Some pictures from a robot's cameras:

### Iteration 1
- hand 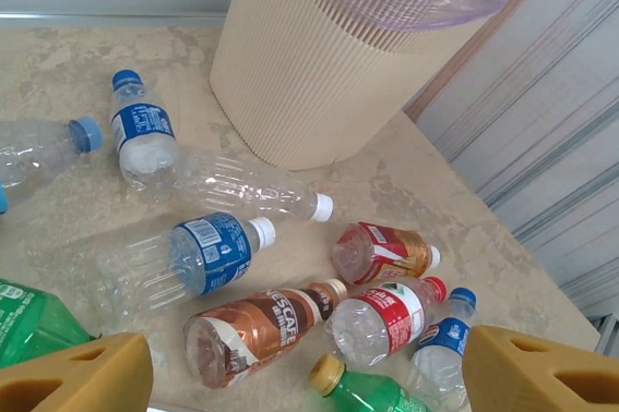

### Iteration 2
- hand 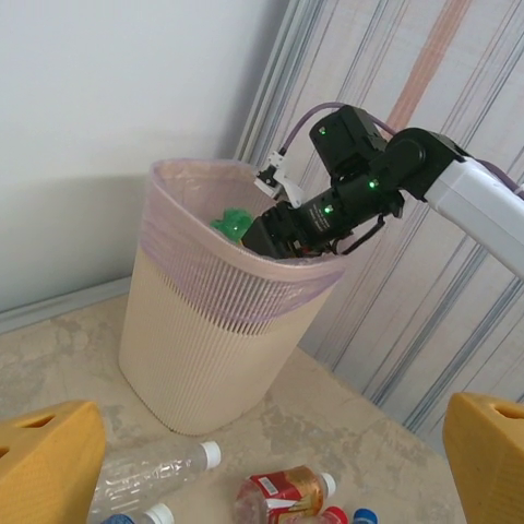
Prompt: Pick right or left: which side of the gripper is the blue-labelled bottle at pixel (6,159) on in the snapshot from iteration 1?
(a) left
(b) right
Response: a

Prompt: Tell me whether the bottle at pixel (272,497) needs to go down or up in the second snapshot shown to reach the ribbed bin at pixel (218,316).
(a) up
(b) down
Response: a

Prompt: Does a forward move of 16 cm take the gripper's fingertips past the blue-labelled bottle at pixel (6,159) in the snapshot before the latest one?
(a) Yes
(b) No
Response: b

